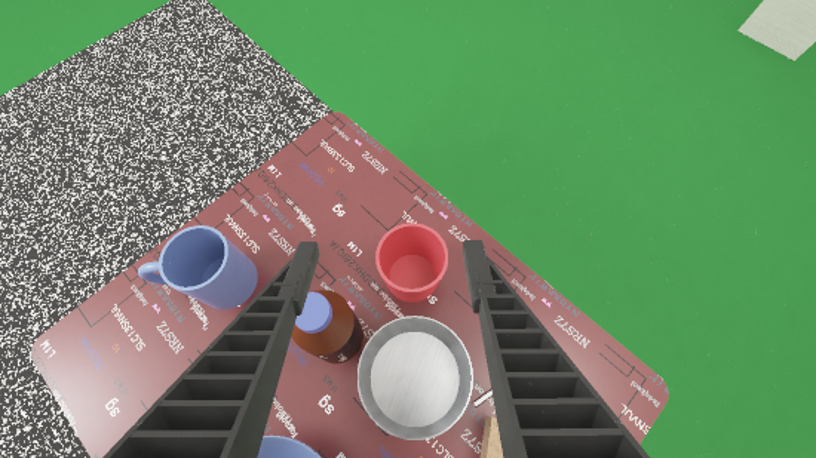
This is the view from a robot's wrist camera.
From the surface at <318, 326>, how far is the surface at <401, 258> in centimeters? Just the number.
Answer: 17
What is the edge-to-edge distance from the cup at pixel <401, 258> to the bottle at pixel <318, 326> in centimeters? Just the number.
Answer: 4
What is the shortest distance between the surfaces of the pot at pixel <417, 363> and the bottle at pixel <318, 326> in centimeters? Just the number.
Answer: 1
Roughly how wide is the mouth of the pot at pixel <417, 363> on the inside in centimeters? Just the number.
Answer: 10
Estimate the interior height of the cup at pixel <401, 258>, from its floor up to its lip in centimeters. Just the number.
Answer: 7
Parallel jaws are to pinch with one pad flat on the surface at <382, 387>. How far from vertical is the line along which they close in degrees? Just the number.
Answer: 0
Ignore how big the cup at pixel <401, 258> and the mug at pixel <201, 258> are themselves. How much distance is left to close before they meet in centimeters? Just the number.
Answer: 14
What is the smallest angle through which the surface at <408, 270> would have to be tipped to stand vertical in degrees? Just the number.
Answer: 90
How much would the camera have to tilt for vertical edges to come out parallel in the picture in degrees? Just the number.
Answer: 67
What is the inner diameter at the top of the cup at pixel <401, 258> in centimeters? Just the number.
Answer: 6
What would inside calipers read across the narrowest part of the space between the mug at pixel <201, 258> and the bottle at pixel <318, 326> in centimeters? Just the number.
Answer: 8
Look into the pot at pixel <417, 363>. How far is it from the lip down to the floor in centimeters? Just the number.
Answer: 4
